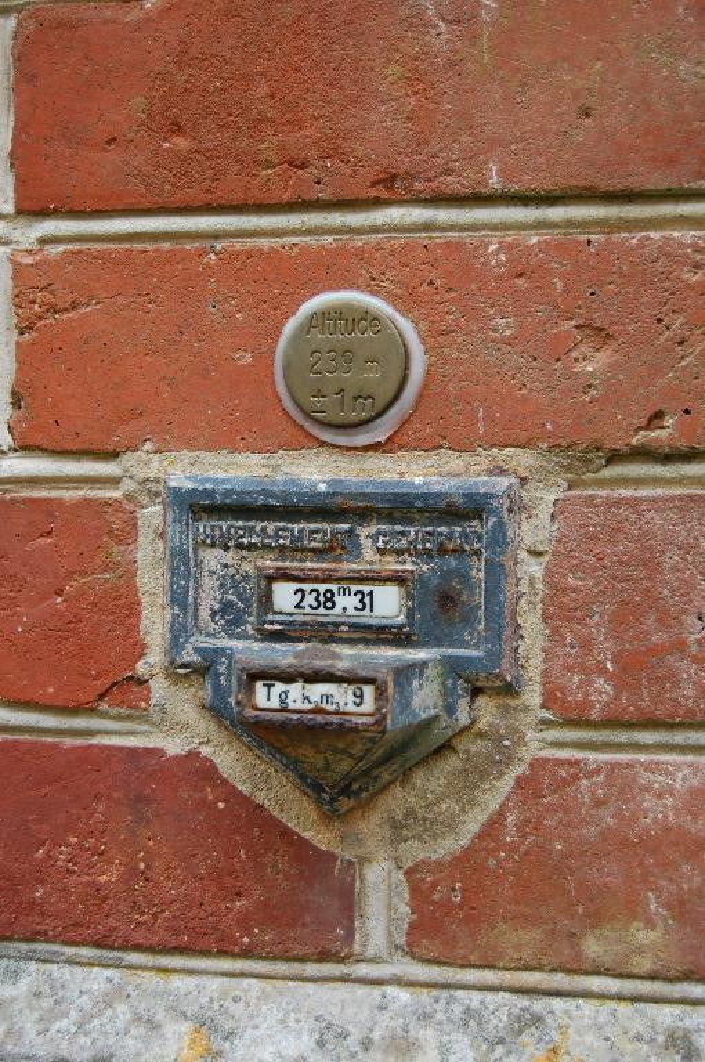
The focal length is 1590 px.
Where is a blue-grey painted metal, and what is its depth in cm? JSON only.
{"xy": [324, 647], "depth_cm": 46.2}
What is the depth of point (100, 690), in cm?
49.8
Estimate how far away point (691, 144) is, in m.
0.46
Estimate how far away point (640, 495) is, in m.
0.47
